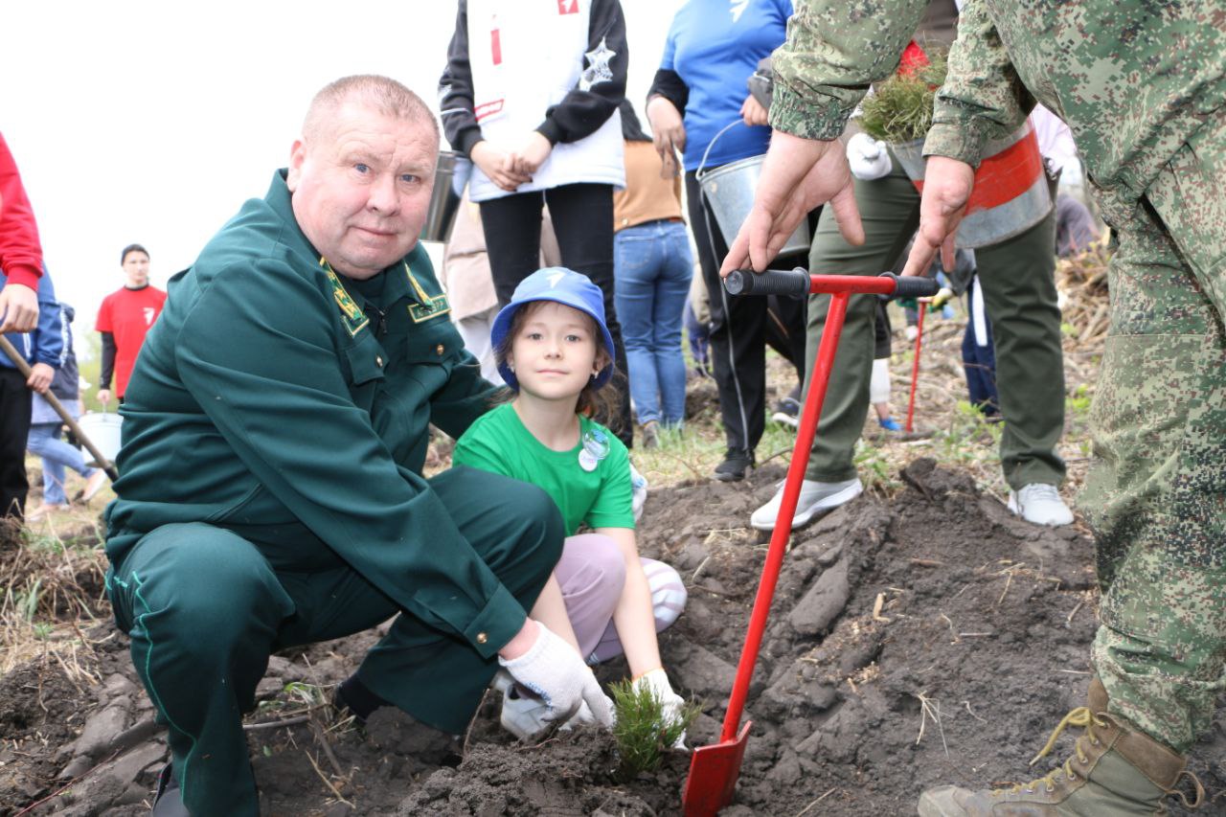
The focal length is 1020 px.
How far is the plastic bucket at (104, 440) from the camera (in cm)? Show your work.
Edge pixels: (110, 412), (110, 463)
True size: about 31.4 cm
Apparent size = 463 - 412 = 51 px
Depth = focal length * true size / apparent size = 1020 * 31.4 / 51 = 628.0 cm
